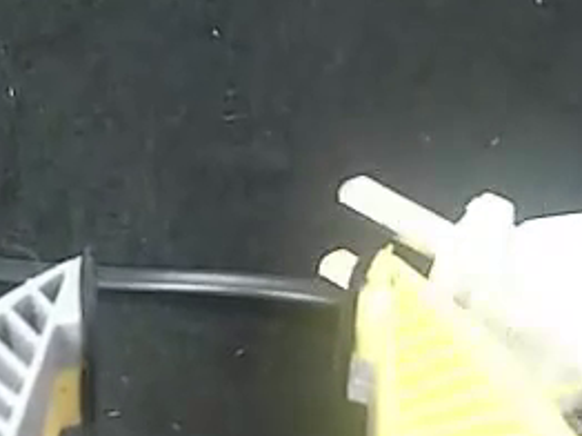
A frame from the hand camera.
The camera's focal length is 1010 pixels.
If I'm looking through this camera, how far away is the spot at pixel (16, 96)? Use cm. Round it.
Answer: 20cm
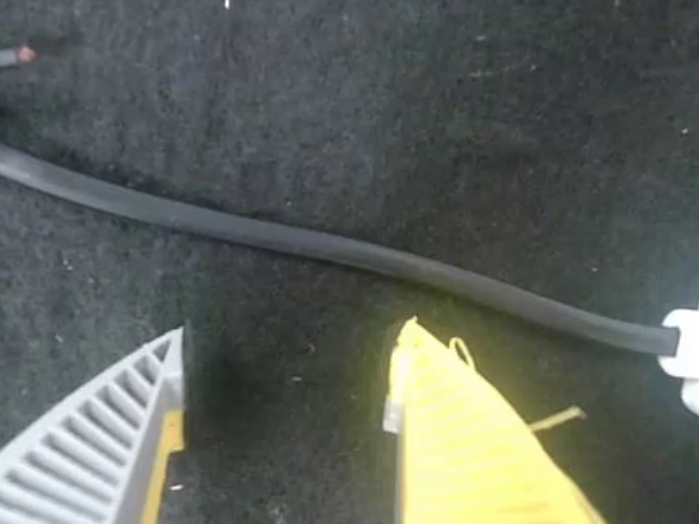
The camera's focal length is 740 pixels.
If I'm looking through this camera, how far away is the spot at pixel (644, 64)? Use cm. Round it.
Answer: 14cm
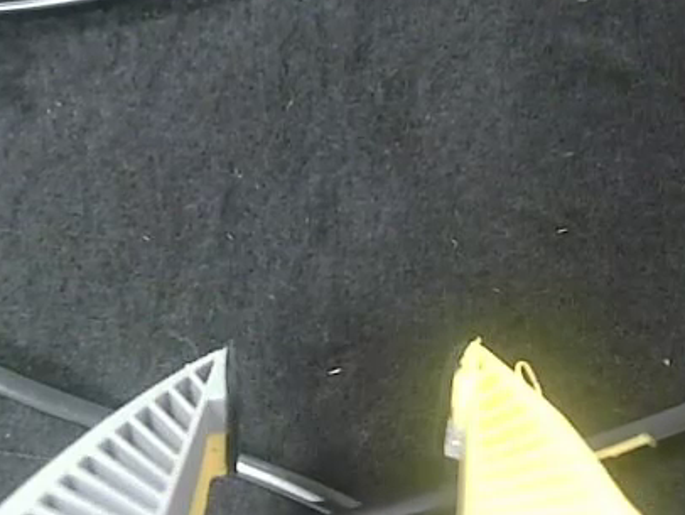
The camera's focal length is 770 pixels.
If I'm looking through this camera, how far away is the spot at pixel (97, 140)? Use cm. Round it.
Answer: 15cm
